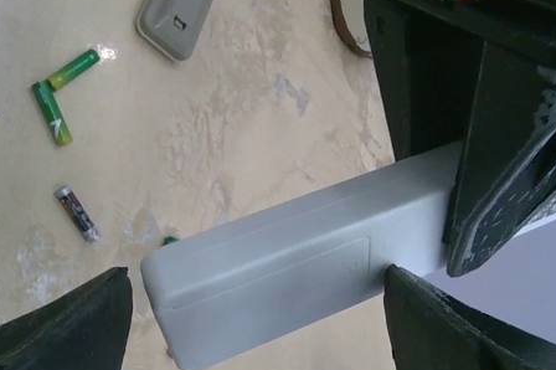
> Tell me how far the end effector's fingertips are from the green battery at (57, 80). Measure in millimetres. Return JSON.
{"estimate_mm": 245}
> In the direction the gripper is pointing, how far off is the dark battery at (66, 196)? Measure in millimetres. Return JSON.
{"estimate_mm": 137}
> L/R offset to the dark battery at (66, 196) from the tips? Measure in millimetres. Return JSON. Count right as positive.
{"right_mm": -129}
